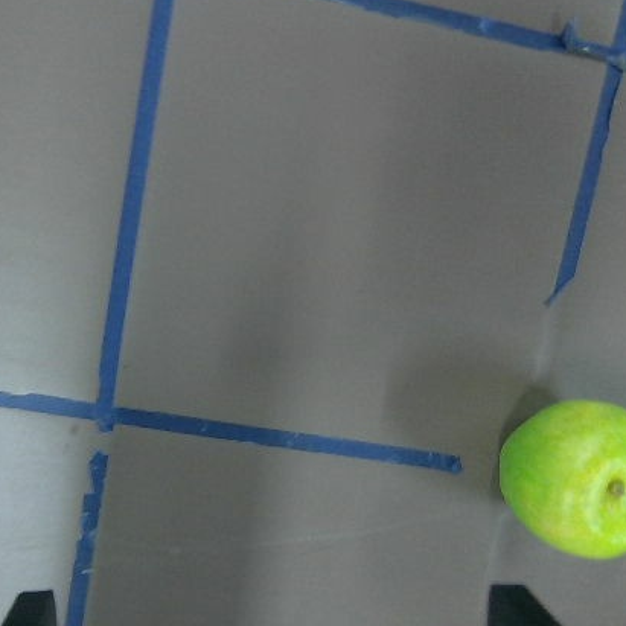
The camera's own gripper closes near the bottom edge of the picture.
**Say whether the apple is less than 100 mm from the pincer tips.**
no

